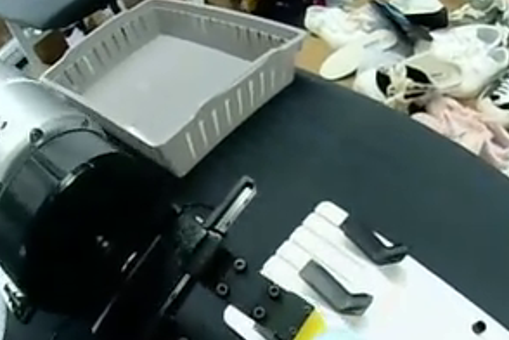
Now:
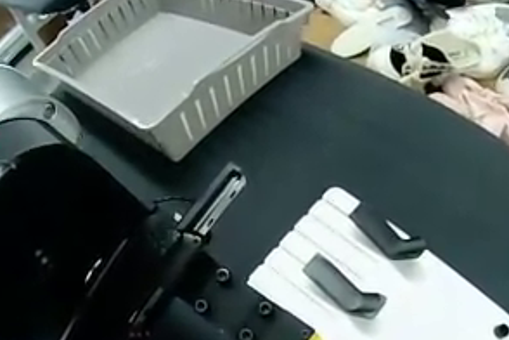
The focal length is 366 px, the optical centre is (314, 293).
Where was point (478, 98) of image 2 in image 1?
[459, 116]
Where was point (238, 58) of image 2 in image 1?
[238, 83]
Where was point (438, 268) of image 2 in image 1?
[419, 271]
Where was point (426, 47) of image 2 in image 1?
[410, 69]
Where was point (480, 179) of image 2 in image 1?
[458, 192]
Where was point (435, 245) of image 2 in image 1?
[416, 251]
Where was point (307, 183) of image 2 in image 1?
[301, 197]
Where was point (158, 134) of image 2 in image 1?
[165, 151]
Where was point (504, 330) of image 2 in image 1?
[481, 326]
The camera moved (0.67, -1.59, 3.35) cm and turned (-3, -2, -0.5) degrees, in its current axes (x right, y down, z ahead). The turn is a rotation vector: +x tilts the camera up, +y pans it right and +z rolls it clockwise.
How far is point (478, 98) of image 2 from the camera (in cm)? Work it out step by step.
Match in image 1: (459, 116)
Lens distortion: too large to triangulate
Depth ≈ 58.6 cm
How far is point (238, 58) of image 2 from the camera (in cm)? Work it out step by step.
Match in image 1: (238, 83)
Lens distortion: too large to triangulate
Depth ≈ 29.6 cm
